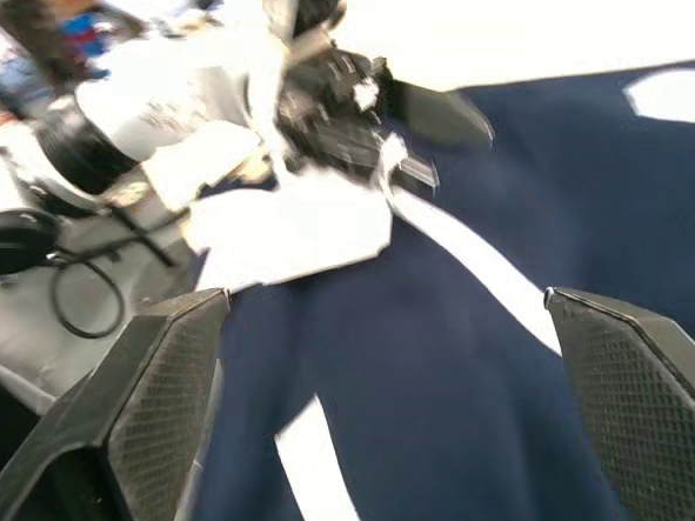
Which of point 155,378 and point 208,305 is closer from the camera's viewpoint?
point 155,378

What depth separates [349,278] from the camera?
0.232 meters

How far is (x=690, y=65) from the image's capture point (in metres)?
0.249

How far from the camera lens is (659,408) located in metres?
0.066

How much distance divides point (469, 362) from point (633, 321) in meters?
0.111

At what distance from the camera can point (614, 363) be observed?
0.077 meters

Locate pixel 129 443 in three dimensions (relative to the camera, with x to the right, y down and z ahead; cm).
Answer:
(-2.8, 2.4, 6.0)

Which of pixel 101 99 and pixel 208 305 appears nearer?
pixel 208 305

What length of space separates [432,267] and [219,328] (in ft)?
0.462

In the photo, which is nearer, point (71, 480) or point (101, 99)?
point (71, 480)

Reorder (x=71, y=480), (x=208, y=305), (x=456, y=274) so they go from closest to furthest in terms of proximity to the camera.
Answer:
(x=71, y=480) < (x=208, y=305) < (x=456, y=274)

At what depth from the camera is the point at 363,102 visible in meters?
0.249

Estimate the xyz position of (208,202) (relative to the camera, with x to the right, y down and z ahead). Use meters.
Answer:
(-0.091, -0.038, 0.306)

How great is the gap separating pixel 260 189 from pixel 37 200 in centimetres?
15.4

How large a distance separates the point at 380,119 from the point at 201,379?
0.210 meters

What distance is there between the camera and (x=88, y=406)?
0.060m

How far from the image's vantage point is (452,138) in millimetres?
252

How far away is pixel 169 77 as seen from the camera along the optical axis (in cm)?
28.1

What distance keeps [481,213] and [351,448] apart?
4.99 inches

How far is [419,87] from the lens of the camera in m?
0.249

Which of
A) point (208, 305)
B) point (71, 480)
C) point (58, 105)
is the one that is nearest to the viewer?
point (71, 480)

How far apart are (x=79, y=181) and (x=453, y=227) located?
9.87 inches

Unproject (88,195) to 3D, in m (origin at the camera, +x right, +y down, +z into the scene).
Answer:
(-0.180, -0.045, 0.322)
